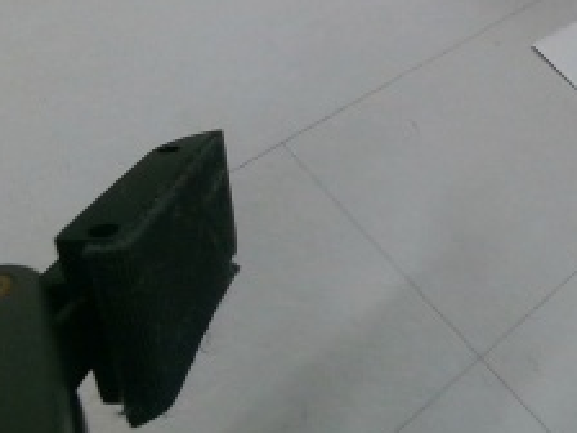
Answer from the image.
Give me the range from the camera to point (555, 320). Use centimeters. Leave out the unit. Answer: 15
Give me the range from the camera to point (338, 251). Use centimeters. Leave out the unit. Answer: 16
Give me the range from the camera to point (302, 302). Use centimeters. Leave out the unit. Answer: 16
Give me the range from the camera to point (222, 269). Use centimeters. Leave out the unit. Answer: 11
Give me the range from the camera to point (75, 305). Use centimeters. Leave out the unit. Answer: 8
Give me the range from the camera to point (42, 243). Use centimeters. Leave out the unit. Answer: 17
